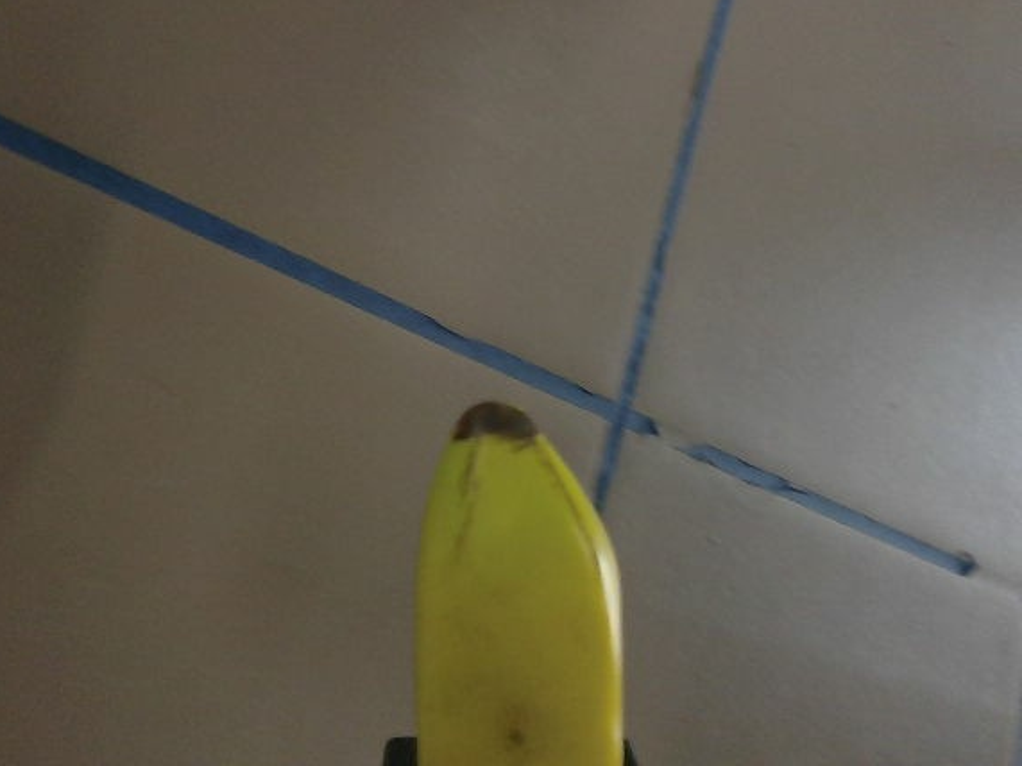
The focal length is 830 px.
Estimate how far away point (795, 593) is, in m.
0.466
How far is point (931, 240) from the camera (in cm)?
54.6
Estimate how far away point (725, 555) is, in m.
0.439
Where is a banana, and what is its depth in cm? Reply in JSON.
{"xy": [518, 578], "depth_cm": 12.2}
